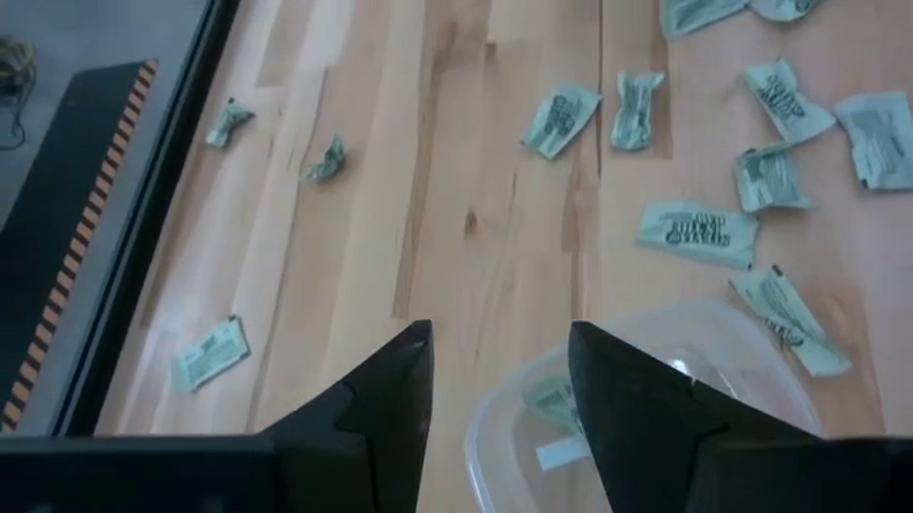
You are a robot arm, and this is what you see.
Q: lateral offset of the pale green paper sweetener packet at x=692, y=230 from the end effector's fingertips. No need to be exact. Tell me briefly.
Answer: My estimate is 5 inches right.
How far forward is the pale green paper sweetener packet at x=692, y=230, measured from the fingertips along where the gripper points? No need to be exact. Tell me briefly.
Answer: 6 inches along the approach axis.
